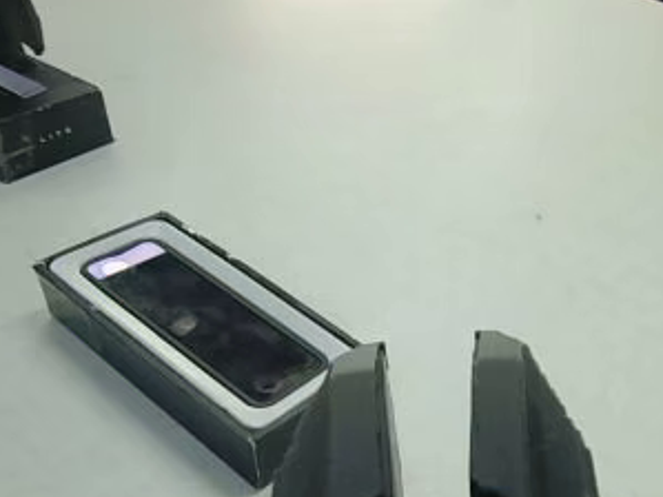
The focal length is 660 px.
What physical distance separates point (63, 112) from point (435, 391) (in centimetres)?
20.8

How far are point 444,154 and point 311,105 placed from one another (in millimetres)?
83

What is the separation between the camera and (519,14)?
1.772 feet

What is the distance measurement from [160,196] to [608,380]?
20.3cm

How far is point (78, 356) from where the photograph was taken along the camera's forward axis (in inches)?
8.98

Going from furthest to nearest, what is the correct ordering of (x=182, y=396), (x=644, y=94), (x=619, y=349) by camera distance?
1. (x=644, y=94)
2. (x=619, y=349)
3. (x=182, y=396)

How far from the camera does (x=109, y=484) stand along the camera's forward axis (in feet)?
0.609

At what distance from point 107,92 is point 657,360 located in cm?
31.0

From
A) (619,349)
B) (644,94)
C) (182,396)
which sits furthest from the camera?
(644,94)

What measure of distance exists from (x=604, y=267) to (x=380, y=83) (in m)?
0.200

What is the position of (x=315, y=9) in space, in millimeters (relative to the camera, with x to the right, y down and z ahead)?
(-7, -165, 518)

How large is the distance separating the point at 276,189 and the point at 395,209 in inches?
2.16

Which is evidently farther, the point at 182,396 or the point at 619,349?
the point at 619,349

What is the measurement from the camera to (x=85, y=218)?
29.4 centimetres

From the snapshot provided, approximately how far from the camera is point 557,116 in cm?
39.6

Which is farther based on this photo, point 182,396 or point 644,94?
point 644,94

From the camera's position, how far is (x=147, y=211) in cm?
30.0

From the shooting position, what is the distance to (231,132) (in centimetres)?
36.1

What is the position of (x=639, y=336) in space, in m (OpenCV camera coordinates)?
(0.118, 0.032, 0.237)

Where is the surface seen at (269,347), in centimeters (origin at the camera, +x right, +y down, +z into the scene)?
(-1.9, 3.0, 20.1)

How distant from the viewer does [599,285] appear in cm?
26.4

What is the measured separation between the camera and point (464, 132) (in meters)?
0.374
